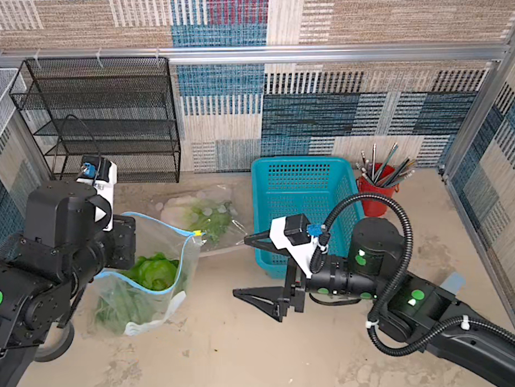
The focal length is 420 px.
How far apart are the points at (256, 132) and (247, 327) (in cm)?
53.3
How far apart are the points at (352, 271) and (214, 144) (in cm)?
72.5
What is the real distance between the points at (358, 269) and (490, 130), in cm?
77.2
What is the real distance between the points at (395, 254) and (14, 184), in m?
0.987
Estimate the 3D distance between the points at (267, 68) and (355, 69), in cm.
21.6
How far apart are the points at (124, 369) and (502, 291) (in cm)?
91.6
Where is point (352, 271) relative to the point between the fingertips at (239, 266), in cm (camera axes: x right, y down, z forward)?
14.9, -0.1, -7.2
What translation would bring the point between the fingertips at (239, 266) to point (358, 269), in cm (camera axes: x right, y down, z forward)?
15.2, -0.7, -8.5
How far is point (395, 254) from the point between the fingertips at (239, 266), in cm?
22.6
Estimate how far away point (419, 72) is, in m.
1.026
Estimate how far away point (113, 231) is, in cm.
54.2
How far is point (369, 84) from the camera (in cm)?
105.7
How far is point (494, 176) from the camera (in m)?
1.060
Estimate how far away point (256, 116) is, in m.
1.124
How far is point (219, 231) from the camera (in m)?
1.026
